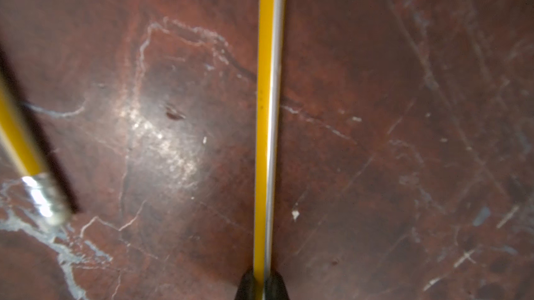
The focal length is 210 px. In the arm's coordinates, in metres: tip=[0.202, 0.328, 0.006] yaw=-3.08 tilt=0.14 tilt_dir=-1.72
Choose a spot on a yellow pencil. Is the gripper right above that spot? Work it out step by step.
Yellow pencil: at (9, 115)
Going straight down, the gripper lands at: (261, 278)
Gap right in the picture ≈ -0.083 m
Gap up in the picture ≈ 0.069 m
Picture right, in the arm's axes = (cos(yaw), sin(yaw)) = (cos(-3.08), sin(-3.08)) = (-0.998, -0.062)
Picture up, in the arm's axes = (-sin(yaw), cos(yaw)) = (0.062, -0.998)
Move = gap right * picture right + gap up * picture up = -0.083 * (-0.998, -0.062) + 0.069 * (0.062, -0.998) = (0.087, -0.064) m
New position = tip + move = (0.202, 0.328) + (0.087, -0.064) = (0.289, 0.264) m
Length of the move = sqrt(0.087^2 + (-0.064)^2) = 0.108 m
Lined up (within 0.02 m)? 0.108 >= 0.02, so no
